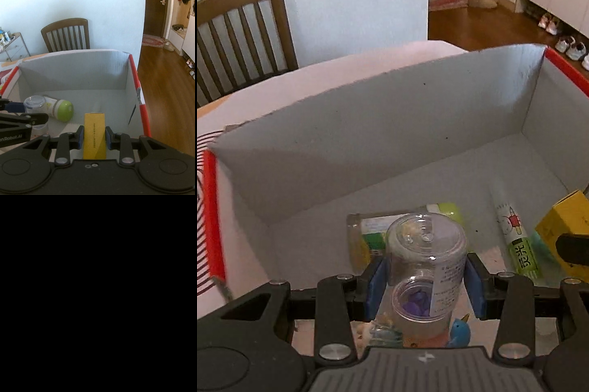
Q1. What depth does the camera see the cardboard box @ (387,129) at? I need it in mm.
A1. 233 mm

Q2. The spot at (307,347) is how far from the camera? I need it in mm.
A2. 198 mm

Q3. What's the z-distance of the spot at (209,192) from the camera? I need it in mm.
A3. 159 mm

